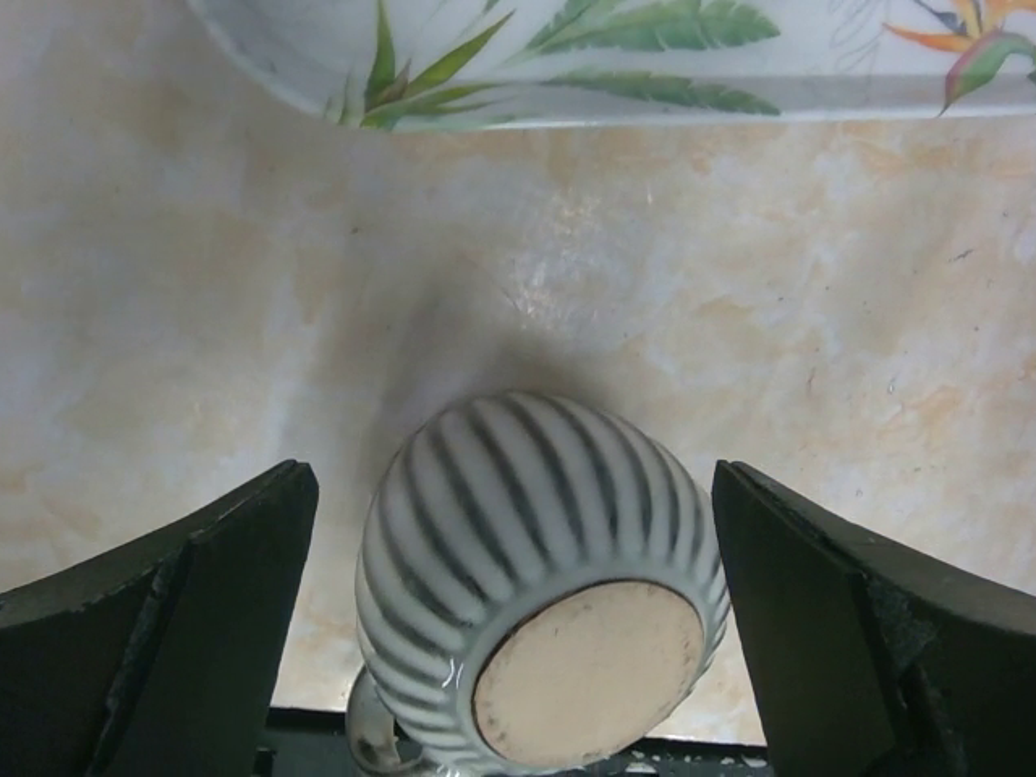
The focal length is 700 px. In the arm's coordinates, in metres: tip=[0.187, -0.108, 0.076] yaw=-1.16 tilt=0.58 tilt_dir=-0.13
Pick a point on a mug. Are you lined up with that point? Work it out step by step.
Mug: pixel (541, 591)
Spot straight below the gripper: (482, 436)
Offset right in the image ≈ 0.003 m
Offset up in the image ≈ -0.022 m
Image right, in the arm's axes = (cos(yaw), sin(yaw)) = (cos(-1.16), sin(-1.16)) = (0.399, -0.917)
Image up, in the arm's axes = (-sin(yaw), cos(yaw)) = (0.917, 0.399)
Move = offset right * image right + offset up * image up = 0.003 * (0.399, -0.917) + (-0.022) * (0.917, 0.399) = (-0.019, -0.012) m
Target = tip + move = (0.187, -0.108) + (-0.019, -0.012) = (0.168, -0.120) m
Distance to move = sqrt((-0.019)^2 + (-0.012)^2) = 0.022 m
Lined up (within 0.02 m)? 0.022 >= 0.02, so no
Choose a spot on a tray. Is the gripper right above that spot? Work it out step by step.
Tray: pixel (377, 63)
Spot straight below the gripper: (482, 436)
Offset right in the image ≈ -0.014 m
Offset up in the image ≈ 0.083 m
Image right, in the arm's axes = (cos(yaw), sin(yaw)) = (cos(-1.16), sin(-1.16)) = (0.399, -0.917)
Image up, in the arm's axes = (-sin(yaw), cos(yaw)) = (0.917, 0.399)
Move = offset right * image right + offset up * image up = -0.014 * (0.399, -0.917) + 0.083 * (0.917, 0.399) = (0.071, 0.046) m
Target = tip + move = (0.187, -0.108) + (0.071, 0.046) = (0.258, -0.062) m
Distance to move = sqrt(0.071^2 + 0.046^2) = 0.085 m
Lined up (within 0.02 m)? 0.085 >= 0.02, so no
